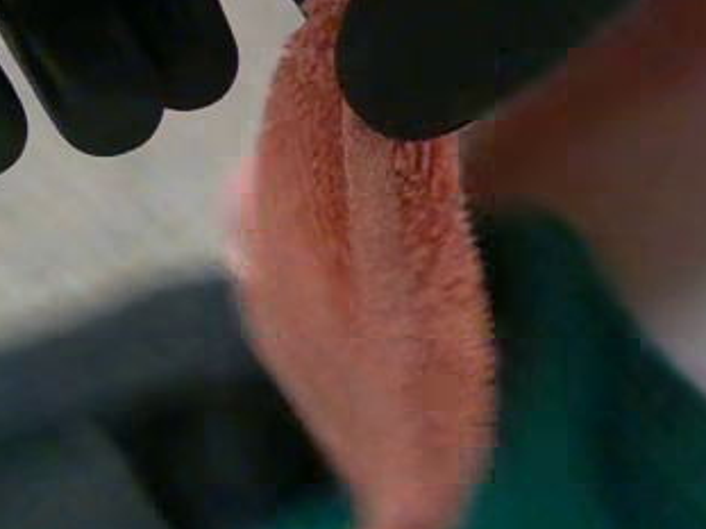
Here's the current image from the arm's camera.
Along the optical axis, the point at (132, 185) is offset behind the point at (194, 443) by 0.324 m.
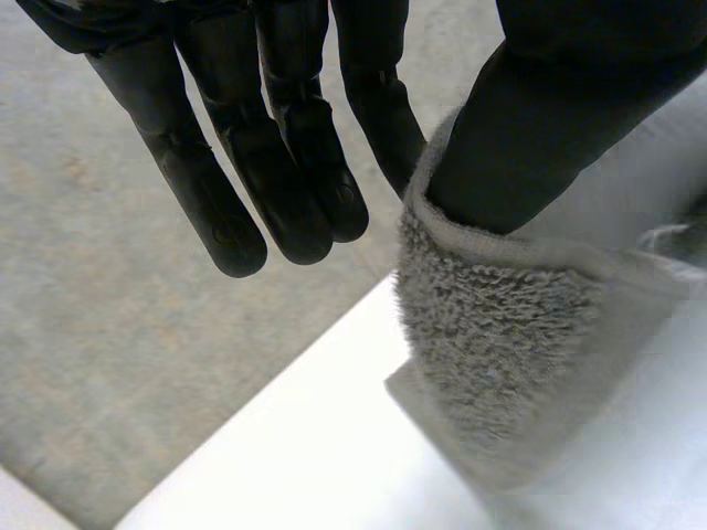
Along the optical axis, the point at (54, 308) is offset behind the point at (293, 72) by 0.445 m.
